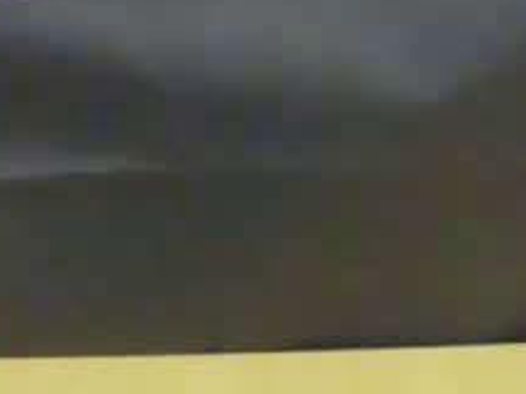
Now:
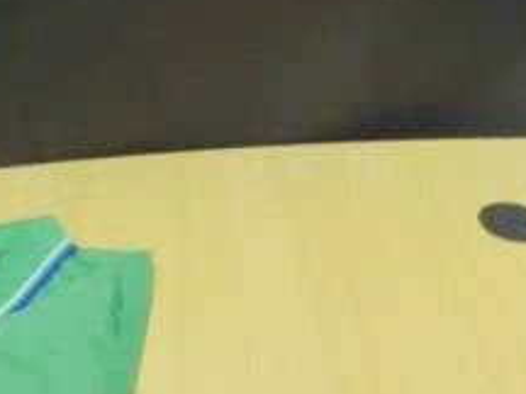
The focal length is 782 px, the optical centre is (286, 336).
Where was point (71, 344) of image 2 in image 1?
out of view
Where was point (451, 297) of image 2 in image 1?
out of view
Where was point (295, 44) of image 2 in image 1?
[491, 238]
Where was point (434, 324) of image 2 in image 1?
out of view
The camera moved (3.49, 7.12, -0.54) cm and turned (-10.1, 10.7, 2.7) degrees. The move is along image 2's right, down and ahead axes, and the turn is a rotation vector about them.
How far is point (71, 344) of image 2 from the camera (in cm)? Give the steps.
In image 1: out of view, so can't triangulate
Depth ≈ 45.8 cm
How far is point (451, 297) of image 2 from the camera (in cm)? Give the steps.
In image 1: out of view, so can't triangulate
Depth ≈ 49.8 cm
